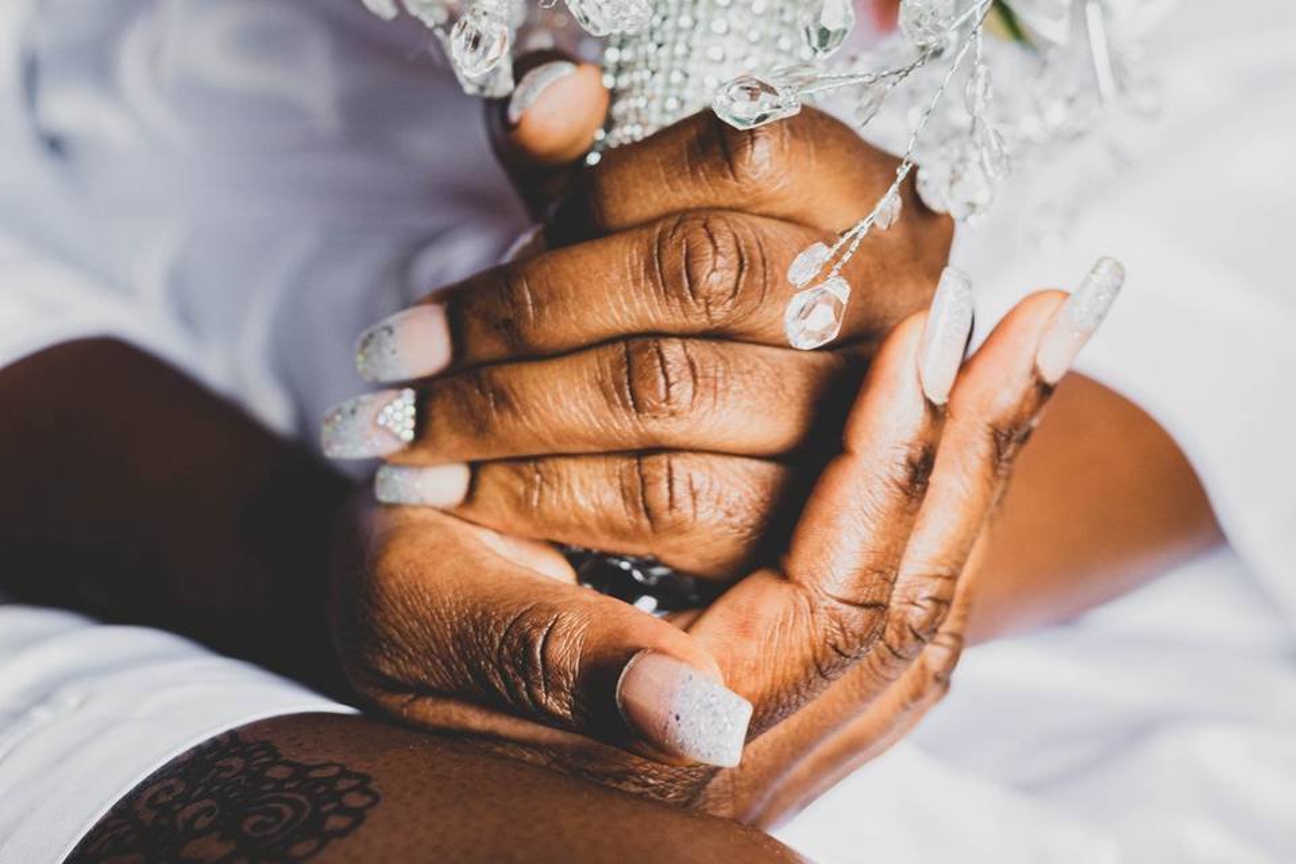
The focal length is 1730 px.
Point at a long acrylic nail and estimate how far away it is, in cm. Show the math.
Pixel: (945, 335)
Endpoints: (933, 401), (959, 270)
Span in pixels = √((959 − 933)² + (401 − 270)²) = 134 px
Actual span ≈ 2.2 cm
Depth = focal length × actual span ÷ span in pixels = 1730 × 2.2 ÷ 134 = 28.4 cm
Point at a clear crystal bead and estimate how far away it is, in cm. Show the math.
Pixel: (753, 103)
Endpoints: (712, 103), (799, 101)
Span in pixels = √((799 − 712)² + (103 − 101)²) = 87 px
Actual span ≈ 1.4 cm
Depth = focal length × actual span ÷ span in pixels = 1730 × 1.4 ÷ 87 = 27.8 cm
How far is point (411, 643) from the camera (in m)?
0.300
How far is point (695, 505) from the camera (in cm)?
30.5
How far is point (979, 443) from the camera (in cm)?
30.3
